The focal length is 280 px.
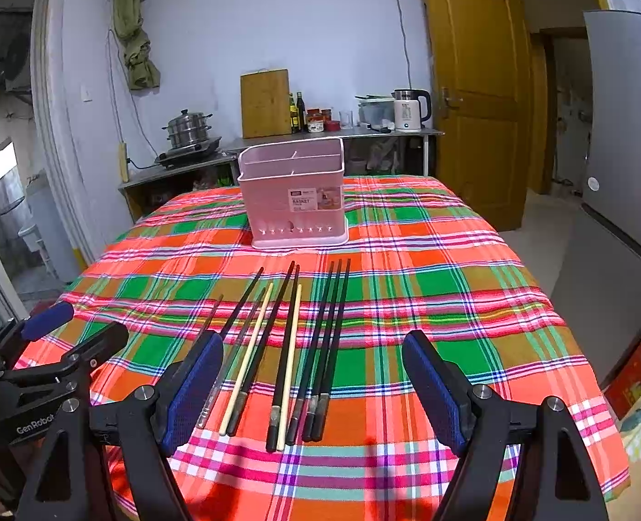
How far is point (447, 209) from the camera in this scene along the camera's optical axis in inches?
18.14

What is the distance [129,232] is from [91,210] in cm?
95.8

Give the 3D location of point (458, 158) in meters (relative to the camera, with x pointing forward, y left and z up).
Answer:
(1.498, -0.846, 0.620)

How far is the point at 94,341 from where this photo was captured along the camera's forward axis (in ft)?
0.399

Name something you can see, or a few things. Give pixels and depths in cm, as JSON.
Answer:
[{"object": "tabletop", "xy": [427, 274], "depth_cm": 31.9}]

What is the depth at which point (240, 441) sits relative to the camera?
0.171m

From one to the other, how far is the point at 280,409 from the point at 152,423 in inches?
5.96

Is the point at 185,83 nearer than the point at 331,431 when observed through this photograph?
No

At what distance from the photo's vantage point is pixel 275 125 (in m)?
1.615

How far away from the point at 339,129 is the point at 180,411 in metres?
1.731

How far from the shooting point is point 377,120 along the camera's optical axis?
1.523 m

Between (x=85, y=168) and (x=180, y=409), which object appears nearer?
(x=180, y=409)

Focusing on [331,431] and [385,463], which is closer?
[385,463]

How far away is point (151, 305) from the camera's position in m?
0.319

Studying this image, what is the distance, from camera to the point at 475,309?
0.264 meters

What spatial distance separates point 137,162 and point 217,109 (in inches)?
24.90

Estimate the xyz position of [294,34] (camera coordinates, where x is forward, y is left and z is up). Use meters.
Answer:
(1.369, 0.150, 1.445)

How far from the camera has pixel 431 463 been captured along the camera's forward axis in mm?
141
